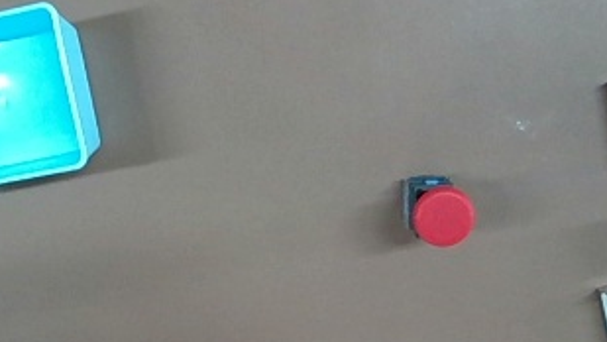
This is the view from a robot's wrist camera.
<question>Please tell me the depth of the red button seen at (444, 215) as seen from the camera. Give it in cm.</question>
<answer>48.1 centimetres</answer>
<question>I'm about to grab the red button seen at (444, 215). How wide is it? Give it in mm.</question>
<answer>38 millimetres</answer>
